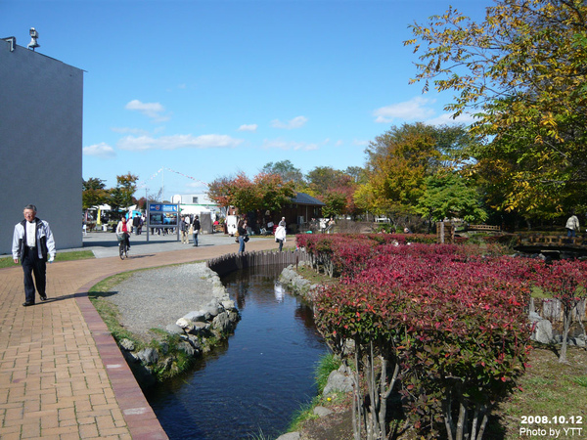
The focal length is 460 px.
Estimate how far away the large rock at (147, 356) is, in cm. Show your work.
Endpoints: (137, 355), (158, 355)
Physical size ≈ 31.8 cm
Size in pixels = 158 - 137 = 21 px
Distance = focal length * physical size / size in pixels = 460 * 31.8 / 21 = 696.6 cm
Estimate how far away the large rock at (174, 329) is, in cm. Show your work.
Endpoints: (165, 329), (182, 329)
Physical size ≈ 30.4 cm
Size in pixels = 182 - 165 = 17 px
Distance = focal length * physical size / size in pixels = 460 * 30.4 / 17 = 822.6 cm
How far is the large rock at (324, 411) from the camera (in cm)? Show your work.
Endpoints: (315, 407), (331, 413)
Physical size ≈ 20.6 cm
Size in pixels = sqrt((331 - 315)^2 + (413 - 407)^2) = 17 px
Distance = focal length * physical size / size in pixels = 460 * 20.6 / 17 = 557.4 cm
